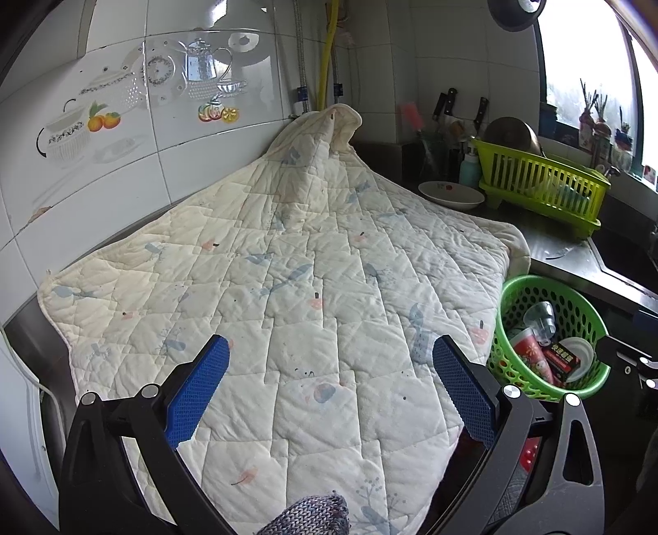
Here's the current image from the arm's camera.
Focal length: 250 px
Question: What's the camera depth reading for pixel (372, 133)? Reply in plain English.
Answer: It's about 76.7 cm away.

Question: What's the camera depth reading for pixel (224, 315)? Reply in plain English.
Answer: It's about 31.6 cm away.

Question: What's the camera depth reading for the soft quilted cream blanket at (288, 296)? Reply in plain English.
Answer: It's about 34.1 cm away.

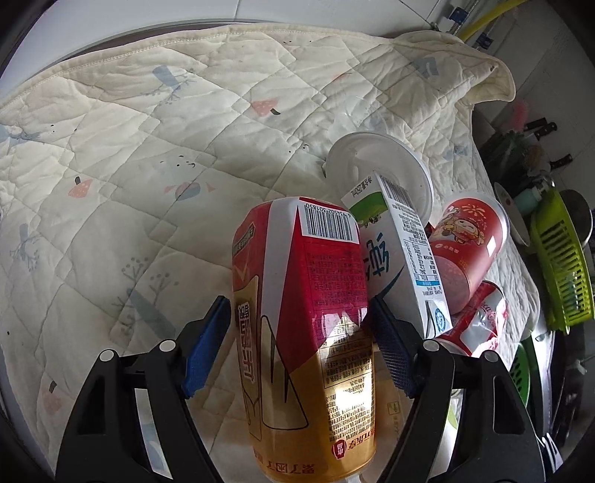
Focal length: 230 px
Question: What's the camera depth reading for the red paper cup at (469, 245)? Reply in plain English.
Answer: It's about 13.8 cm away.

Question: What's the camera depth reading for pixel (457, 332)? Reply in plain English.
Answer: It's about 12.1 cm away.

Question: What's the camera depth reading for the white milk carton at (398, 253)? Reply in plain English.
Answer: It's about 11.1 cm away.

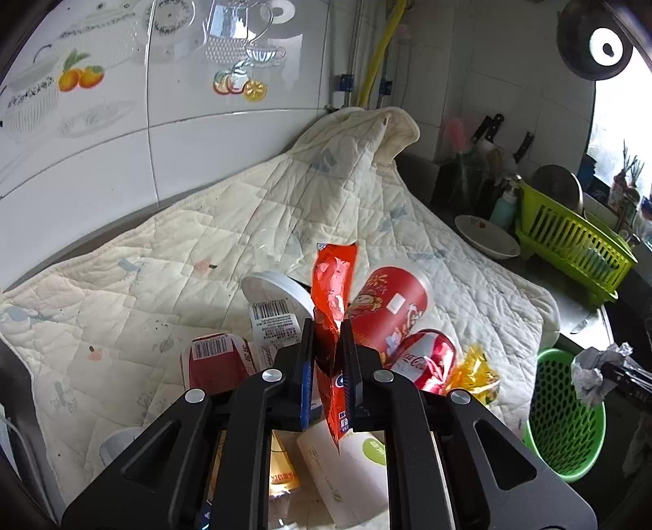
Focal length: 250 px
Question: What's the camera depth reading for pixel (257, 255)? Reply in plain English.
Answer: It's about 37.0 cm away.

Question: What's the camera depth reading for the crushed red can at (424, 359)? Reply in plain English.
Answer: It's about 19.7 cm away.

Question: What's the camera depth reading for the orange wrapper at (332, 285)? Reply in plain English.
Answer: It's about 11.2 cm away.

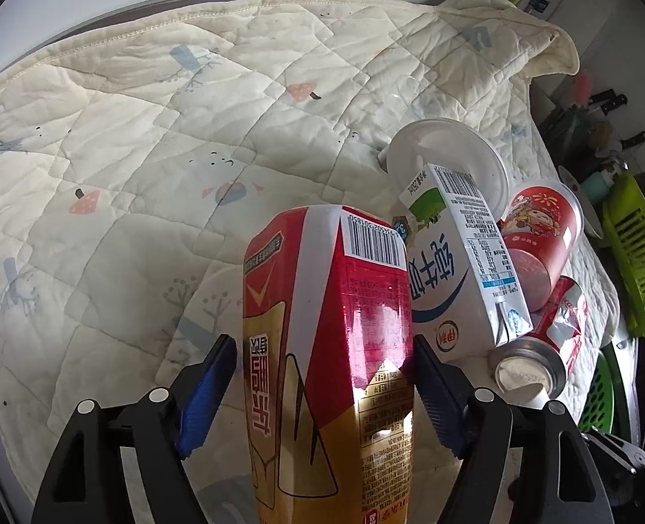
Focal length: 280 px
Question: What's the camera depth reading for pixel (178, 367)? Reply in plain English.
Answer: It's about 12.3 cm away.

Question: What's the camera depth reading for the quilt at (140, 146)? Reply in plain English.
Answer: It's about 16.6 cm away.

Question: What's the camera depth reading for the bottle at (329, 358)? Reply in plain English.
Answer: It's about 8.2 cm away.

